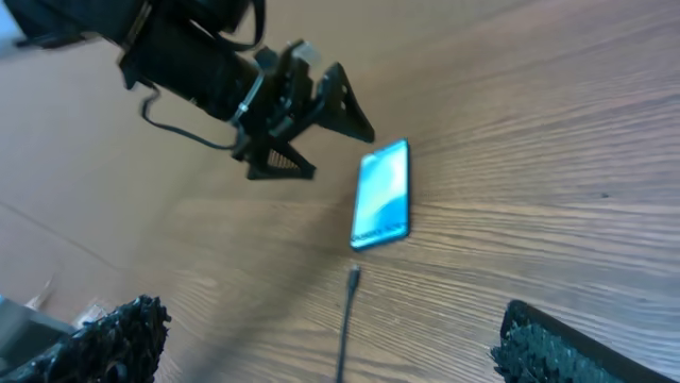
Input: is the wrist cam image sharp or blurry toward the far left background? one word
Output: Blurry
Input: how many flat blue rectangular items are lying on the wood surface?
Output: just one
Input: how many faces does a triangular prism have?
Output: 5 faces
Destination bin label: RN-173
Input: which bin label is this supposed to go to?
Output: RN-173
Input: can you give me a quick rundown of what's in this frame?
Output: A black robot gripper with a cable hangs over a wood-grain surface that has a small flat blue rectangular object and a thin dark stick-like item on it, with dark textured gripper-like parts at the bottom corners.
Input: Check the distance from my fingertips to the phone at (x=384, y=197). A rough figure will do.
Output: 33cm.
